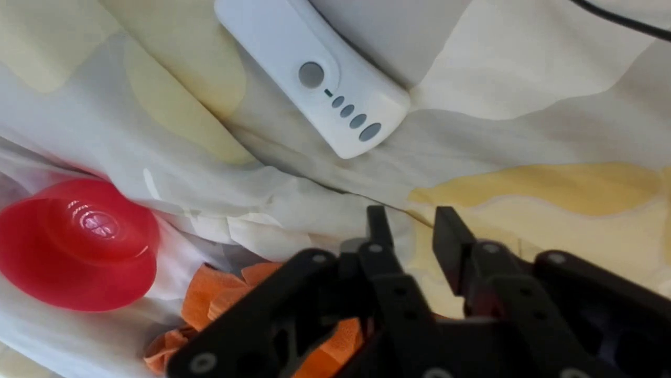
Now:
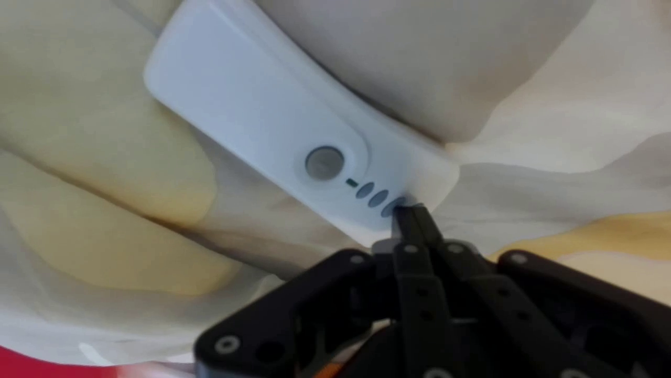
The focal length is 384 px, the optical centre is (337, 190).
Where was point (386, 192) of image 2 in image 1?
[352, 107]
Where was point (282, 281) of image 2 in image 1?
[280, 173]
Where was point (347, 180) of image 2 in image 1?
[325, 90]
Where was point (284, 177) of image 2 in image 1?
[286, 82]
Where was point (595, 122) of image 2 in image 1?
[504, 77]
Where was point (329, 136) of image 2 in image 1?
[315, 55]
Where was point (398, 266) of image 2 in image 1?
on the gripper
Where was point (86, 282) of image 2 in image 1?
[158, 122]
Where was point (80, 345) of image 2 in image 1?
[144, 170]
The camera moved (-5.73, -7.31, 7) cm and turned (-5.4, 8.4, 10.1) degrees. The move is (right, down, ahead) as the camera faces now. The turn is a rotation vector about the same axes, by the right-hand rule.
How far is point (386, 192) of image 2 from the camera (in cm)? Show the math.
In image 1: (352, 107)
Lens distortion: small
With the camera's turn undone = (352, 107) rotated by (5.4, -8.4, -10.1) degrees = (277, 71)
Shift in y = 71 - 192 = -121 px
Pixels from centre = 71 - 190 = -119 px
Depth = (focal length * move down - pixels from centre * move ahead) / shift = (384 * (-7.31) - (-119) * 7) / (-121) = (-2807.04 - (-833)) / (-121) = -1974.04 / (-121) = 16.3 cm
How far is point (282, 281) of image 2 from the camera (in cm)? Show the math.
In image 1: (280, 173)
Lens distortion: small
With the camera's turn undone = (280, 173) rotated by (5.4, -8.4, -10.1) degrees = (215, 151)
Shift in y = 151 - 281 = -130 px
Pixels from centre = 151 - 190 = -39 px
Depth = (focal length * move down - pixels from centre * move ahead) / shift = (384 * (-7.31) - (-39) * 7) / (-130) = (-2807.04 - (-273)) / (-130) = -2534.04 / (-130) = 19.5 cm
